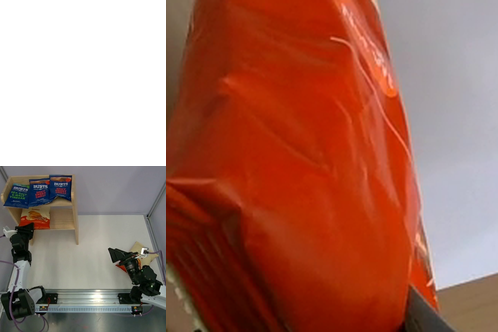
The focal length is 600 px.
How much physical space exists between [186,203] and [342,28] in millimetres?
59

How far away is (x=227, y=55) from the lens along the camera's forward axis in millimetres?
108

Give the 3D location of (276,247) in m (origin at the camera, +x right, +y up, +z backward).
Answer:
(-0.008, -0.012, -0.086)

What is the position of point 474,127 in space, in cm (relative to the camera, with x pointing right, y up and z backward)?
(13.3, 3.6, -56.0)

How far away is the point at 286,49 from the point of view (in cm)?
11.4

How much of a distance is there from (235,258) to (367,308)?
28mm

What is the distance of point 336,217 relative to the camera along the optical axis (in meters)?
0.097

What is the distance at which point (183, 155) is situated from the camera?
3.60 inches

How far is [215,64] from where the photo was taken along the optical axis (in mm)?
107

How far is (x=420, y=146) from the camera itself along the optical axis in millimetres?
576

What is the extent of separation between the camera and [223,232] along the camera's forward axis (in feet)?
0.274

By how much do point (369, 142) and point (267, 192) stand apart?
0.033 m

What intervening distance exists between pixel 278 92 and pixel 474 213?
21.68 inches

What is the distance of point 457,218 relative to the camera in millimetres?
633

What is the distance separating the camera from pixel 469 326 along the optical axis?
0.434m

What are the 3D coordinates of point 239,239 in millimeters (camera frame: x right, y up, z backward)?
(-13, -11, -84)
